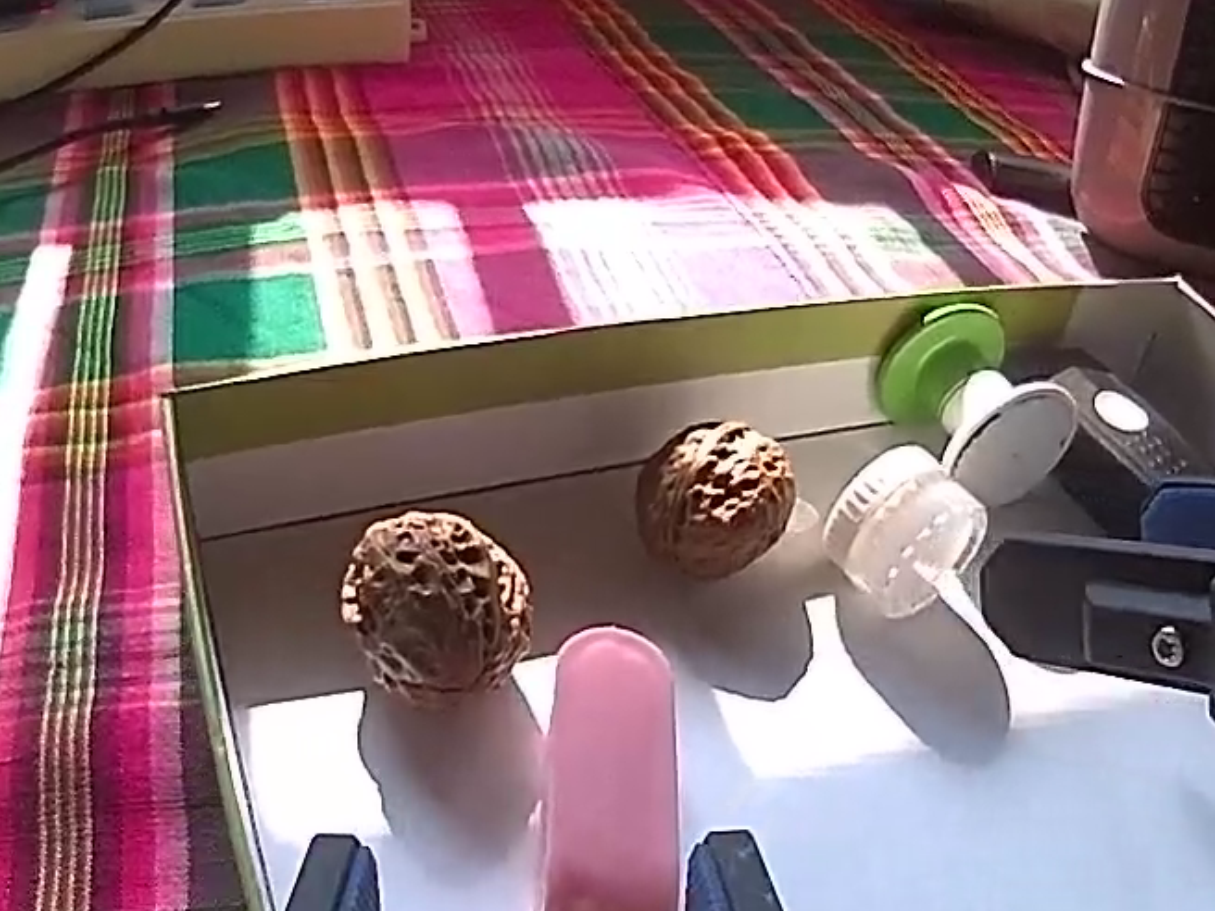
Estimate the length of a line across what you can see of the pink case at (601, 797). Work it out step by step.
True size ≈ 1.8 cm
Edge pixels: (543, 797), (678, 799)
Size in pixels = √((678 − 543)² + (799 − 797)²) = 135 px
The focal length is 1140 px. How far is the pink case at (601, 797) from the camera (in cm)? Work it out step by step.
Depth = focal length × true size / size in pixels = 1140 × 1.8 / 135 = 15.2 cm
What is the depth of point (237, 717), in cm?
18.1
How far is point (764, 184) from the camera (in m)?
0.338
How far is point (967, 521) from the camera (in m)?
0.199
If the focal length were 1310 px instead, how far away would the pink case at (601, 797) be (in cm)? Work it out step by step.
Depth = focal length × true size / size in pixels = 1310 × 1.8 / 135 = 17.5 cm
